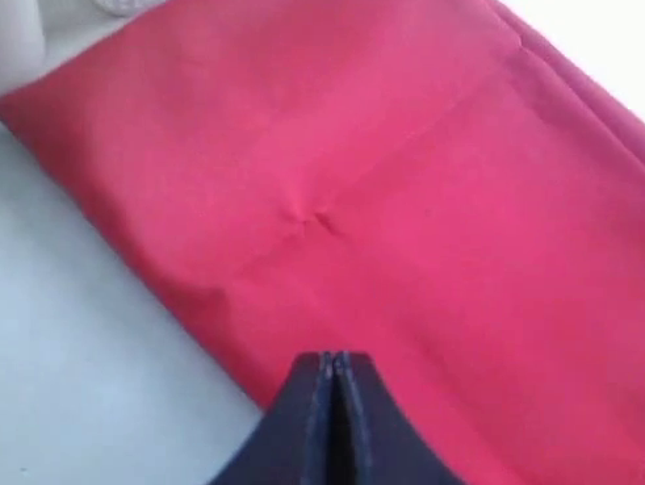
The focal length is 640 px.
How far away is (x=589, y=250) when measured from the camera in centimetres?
41.5

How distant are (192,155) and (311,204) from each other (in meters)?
0.074

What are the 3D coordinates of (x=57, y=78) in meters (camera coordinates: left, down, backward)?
(0.142, -0.088, -0.348)

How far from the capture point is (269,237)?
36.9 centimetres

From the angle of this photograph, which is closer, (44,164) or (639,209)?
(44,164)

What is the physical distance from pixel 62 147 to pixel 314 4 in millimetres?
180

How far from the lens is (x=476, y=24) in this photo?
1.468 feet

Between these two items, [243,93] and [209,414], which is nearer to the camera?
[209,414]

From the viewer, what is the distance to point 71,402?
1.082 feet

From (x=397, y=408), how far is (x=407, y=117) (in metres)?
0.341

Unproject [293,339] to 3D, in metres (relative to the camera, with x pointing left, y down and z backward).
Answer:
(0.016, 0.053, -0.352)

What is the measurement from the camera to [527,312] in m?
0.393

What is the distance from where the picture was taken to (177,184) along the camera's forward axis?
36.5 centimetres

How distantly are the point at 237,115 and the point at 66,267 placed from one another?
129 millimetres

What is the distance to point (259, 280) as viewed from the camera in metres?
0.359

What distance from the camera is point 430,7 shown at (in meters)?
0.440

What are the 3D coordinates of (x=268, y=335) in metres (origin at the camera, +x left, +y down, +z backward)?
(0.029, 0.050, -0.350)

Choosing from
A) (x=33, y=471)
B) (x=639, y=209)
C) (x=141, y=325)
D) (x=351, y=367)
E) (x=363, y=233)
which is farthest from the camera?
(x=639, y=209)

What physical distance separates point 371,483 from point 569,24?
0.486 meters

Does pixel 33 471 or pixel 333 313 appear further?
pixel 333 313

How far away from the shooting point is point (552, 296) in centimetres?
40.0

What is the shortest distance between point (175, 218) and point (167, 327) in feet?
0.196

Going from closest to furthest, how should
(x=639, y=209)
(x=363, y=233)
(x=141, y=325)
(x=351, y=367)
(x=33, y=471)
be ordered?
(x=351, y=367)
(x=33, y=471)
(x=141, y=325)
(x=363, y=233)
(x=639, y=209)
